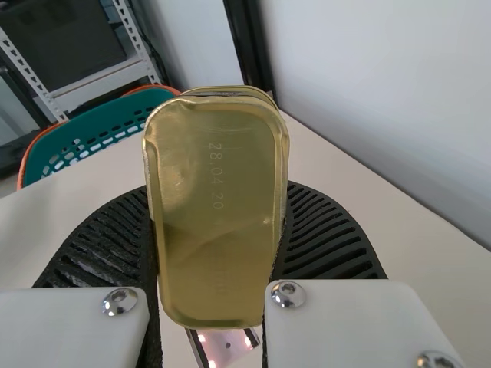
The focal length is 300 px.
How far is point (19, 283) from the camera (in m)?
0.35
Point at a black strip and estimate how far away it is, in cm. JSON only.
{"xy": [251, 68], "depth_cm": 50.8}
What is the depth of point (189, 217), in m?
0.10
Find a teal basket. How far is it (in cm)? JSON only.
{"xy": [110, 123], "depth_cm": 70.2}
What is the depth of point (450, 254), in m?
0.25
